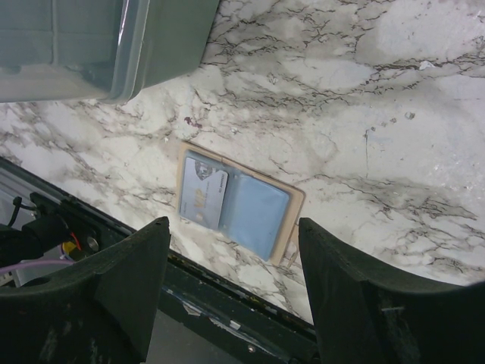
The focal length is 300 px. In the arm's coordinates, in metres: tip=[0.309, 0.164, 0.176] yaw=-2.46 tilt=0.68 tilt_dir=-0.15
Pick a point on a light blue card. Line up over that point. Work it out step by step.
Light blue card: at (258, 216)
Where the gripper would land: (322, 146)
Offset right in the image ≈ -0.065 m
Offset up in the image ≈ -0.086 m
Image right, in the arm's axes = (cos(yaw), sin(yaw)) = (cos(-2.46), sin(-2.46)) = (-0.777, -0.630)
Image up, in the arm's axes = (-sin(yaw), cos(yaw)) = (0.630, -0.777)
Move = offset right × image right + offset up × image up = -0.065 × (-0.777, -0.630) + (-0.086) × (0.630, -0.777) = (-0.004, 0.108) m
Target = tip + move = (0.309, 0.164) + (-0.004, 0.108) = (0.305, 0.272) m
Length of the move = √((-0.004)² + 0.108²) = 0.108 m
Lined up to begin with (within 0.02 m)? 0.108 ≥ 0.02, so no
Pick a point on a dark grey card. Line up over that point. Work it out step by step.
Dark grey card: at (202, 190)
Where the gripper would land: (322, 146)
Offset right in the image ≈ -0.135 m
Offset up in the image ≈ -0.066 m
Image right, in the arm's axes = (cos(yaw), sin(yaw)) = (cos(-2.46), sin(-2.46)) = (-0.777, -0.630)
Image up, in the arm's axes = (-sin(yaw), cos(yaw)) = (0.630, -0.777)
Move = offset right × image right + offset up × image up = -0.135 × (-0.777, -0.630) + (-0.066) × (0.630, -0.777) = (0.063, 0.136) m
Target = tip + move = (0.309, 0.164) + (0.063, 0.136) = (0.372, 0.300) m
Length of the move = √(0.063² + 0.136²) = 0.150 m
Lined up to begin with (within 0.02 m)? 0.150 ≥ 0.02, so no
